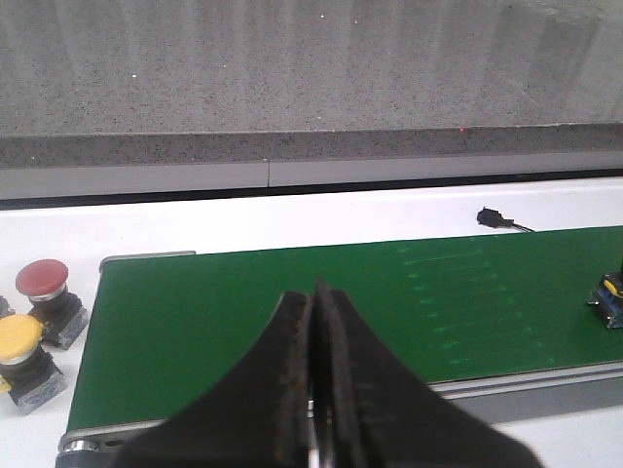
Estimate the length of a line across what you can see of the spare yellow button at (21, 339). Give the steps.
Actual size: about 3.5 cm
Opposite edges: (21, 314), (21, 361)
Apparent size = 361 - 314 = 47 px
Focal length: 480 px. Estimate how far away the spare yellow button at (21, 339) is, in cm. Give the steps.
Distance = focal length * actual size / apparent size = 480 * 3.5 / 47 = 35.7 cm
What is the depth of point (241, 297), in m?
0.389
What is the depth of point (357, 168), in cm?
61.1
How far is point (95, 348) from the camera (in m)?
0.344
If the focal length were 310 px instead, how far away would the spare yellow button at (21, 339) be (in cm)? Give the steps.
Distance = focal length * actual size / apparent size = 310 * 3.5 / 47 = 23.1 cm
